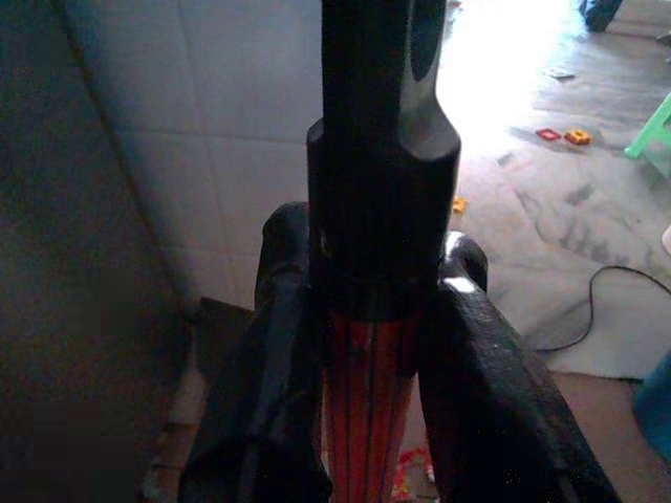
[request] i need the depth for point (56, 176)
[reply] Point (56, 176) sits about 45.4 cm away.
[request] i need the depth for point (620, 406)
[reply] Point (620, 406) sits about 85.6 cm away.
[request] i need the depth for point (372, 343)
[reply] Point (372, 343) sits about 8.2 cm away.
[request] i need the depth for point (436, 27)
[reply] Point (436, 27) sits about 6.4 cm away.
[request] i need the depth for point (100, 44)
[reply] Point (100, 44) sits about 52.2 cm away.
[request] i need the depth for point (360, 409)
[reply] Point (360, 409) sits about 9.6 cm away.
